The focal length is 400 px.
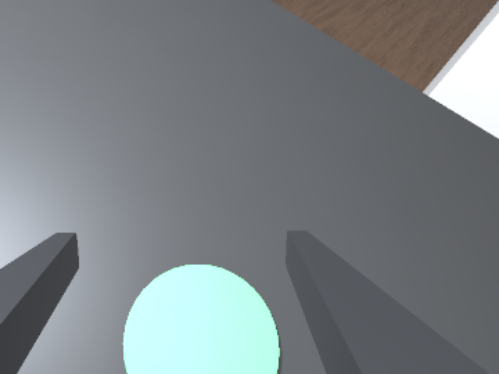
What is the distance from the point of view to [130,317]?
0.22 metres

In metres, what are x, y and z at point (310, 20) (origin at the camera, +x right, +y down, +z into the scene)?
(0.286, -0.797, 1.915)

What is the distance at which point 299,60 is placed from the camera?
41.5cm

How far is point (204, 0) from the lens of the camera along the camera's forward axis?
43.2 centimetres

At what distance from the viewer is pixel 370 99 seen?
40.9 cm

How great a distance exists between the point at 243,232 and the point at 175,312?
0.240 ft

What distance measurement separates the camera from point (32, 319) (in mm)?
91

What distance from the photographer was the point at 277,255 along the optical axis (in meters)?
0.28

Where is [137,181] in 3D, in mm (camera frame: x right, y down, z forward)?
(-78, -4, 277)

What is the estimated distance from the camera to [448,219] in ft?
1.12

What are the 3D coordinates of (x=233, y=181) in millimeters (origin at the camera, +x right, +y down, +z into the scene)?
(-12, -5, 302)

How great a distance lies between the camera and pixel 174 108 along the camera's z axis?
32.6 cm

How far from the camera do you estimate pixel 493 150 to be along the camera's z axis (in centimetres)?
41.4
